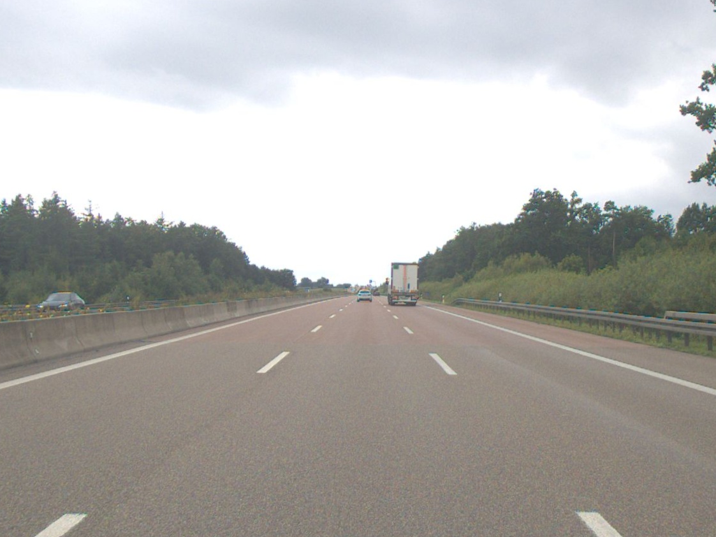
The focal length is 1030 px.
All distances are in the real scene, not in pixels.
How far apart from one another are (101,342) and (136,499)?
18593mm

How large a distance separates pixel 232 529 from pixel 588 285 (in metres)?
55.1

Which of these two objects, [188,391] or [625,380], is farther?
[625,380]

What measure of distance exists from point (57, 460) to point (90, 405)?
14.0ft

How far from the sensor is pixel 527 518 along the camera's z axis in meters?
6.91

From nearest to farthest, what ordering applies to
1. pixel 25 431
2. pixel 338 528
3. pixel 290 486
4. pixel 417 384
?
pixel 338 528 < pixel 290 486 < pixel 25 431 < pixel 417 384

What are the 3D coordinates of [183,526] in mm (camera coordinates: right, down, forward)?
(-1140, 1608, 6762)

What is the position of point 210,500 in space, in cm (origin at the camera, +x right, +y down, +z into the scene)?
(-107, 162, 752)

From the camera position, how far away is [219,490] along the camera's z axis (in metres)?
7.99

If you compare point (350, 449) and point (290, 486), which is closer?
point (290, 486)

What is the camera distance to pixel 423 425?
11759mm

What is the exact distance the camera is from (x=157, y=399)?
565 inches

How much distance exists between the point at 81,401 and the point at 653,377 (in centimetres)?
1005

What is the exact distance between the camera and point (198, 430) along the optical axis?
1141 centimetres

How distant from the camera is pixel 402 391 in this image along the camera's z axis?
15641 millimetres

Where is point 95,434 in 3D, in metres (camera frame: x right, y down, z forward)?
(-2.77, 1.67, 10.99)

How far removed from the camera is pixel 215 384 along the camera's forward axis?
16.6 metres

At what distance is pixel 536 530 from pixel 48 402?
8.97 metres

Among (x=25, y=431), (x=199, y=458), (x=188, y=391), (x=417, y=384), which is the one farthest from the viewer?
(x=417, y=384)

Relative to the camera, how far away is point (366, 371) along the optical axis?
1934 cm

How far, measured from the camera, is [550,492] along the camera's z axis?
7855mm

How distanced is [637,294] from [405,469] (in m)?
39.4

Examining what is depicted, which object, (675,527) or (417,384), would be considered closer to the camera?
(675,527)
